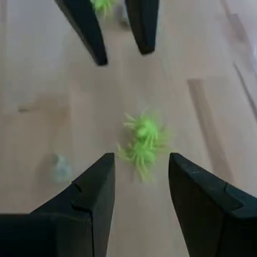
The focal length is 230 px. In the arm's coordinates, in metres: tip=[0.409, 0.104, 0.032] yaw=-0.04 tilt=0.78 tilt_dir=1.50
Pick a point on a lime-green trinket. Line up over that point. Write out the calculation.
Lime-green trinket: pixel (143, 143)
Spot straight below the gripper: (140, 181)
Offset right in the image ≈ 0.002 m
Offset up in the image ≈ 0.023 m
Image right, in the arm's axes = (cos(yaw), sin(yaw)) = (cos(-0.04), sin(-0.04)) = (0.999, -0.040)
Image up, in the arm's axes = (-sin(yaw), cos(yaw)) = (0.040, 0.999)
Move = offset right * image right + offset up * image up = 0.002 * (0.999, -0.040) + 0.023 * (0.040, 0.999) = (0.003, 0.023) m
Target = tip + move = (0.409, 0.104) + (0.003, 0.023) = (0.412, 0.127) m
Length of the move = sqrt(0.003^2 + 0.023^2) = 0.023 m
Lined up already (within 0.02 m)? 0.023 >= 0.02, so no
